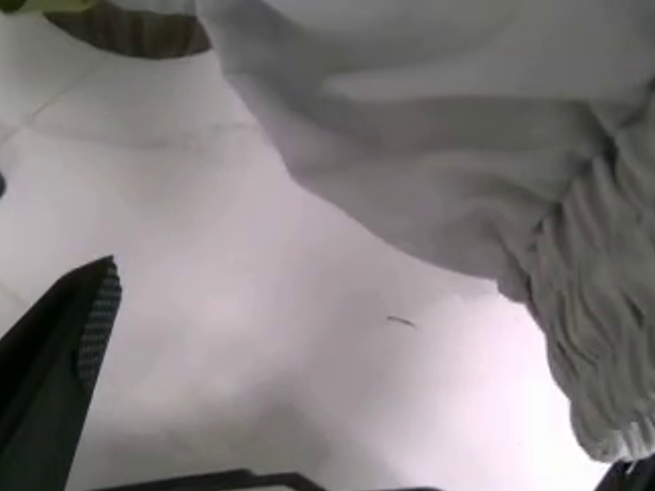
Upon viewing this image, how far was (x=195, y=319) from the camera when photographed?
2.344ft

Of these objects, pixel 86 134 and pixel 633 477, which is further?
pixel 86 134

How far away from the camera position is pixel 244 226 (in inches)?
29.96

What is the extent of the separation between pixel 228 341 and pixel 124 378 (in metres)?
0.12

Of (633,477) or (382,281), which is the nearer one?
(633,477)

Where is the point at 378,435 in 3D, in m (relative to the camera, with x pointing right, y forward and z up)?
(0.059, 0.739, -0.217)

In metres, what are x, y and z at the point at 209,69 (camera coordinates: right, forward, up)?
(-0.140, 0.802, 0.209)

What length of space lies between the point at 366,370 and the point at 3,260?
410 millimetres

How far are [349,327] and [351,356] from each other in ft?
0.11

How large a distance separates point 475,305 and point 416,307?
81mm

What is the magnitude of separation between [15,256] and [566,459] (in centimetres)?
67.7

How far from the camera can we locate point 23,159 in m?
0.71

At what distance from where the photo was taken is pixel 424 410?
764 mm

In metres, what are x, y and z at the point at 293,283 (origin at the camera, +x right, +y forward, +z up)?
(-0.039, 0.760, -0.044)

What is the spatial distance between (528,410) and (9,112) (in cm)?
69.3

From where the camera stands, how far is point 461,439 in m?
0.77

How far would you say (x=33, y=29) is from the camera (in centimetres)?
75.1

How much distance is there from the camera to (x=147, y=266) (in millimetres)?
715

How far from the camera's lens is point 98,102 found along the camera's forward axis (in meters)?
0.75

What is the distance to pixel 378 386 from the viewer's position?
756 millimetres

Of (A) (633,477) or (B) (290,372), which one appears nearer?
(A) (633,477)
